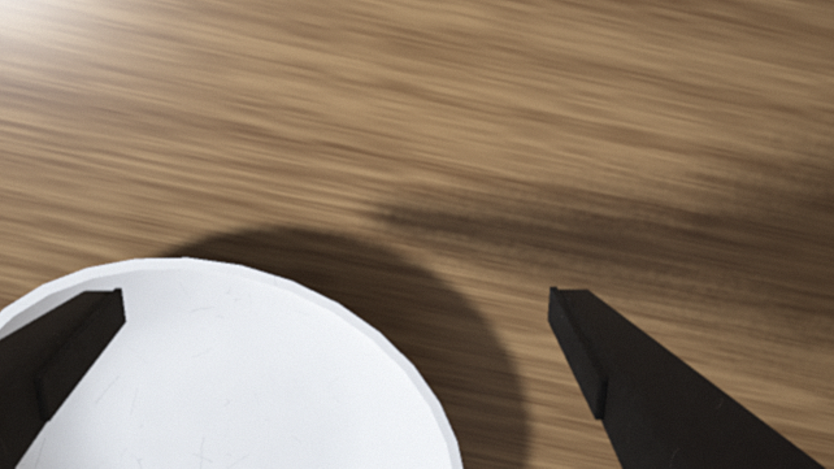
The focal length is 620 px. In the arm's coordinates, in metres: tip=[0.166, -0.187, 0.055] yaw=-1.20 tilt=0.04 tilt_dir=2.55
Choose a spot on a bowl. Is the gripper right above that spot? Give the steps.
Bowl: pixel (231, 378)
Spot straight below the gripper: (359, 193)
Error right in the image ≈ -0.041 m
Error up in the image ≈ -0.061 m
Image right, in the arm's axes = (cos(yaw), sin(yaw)) = (cos(-1.20), sin(-1.20)) = (0.362, -0.932)
Image up, in the arm's axes = (-sin(yaw), cos(yaw)) = (0.932, 0.362)
Move = error right × image right + error up × image up = -0.041 × (0.362, -0.932) + (-0.061) × (0.932, 0.362) = (-0.072, 0.016) m
Target = tip + move = (0.166, -0.187) + (-0.072, 0.016) = (0.094, -0.171) m
Length of the move = √((-0.072)² + 0.016²) = 0.074 m
Lined up (within 0.02 m)? 0.074 ≥ 0.02, so no
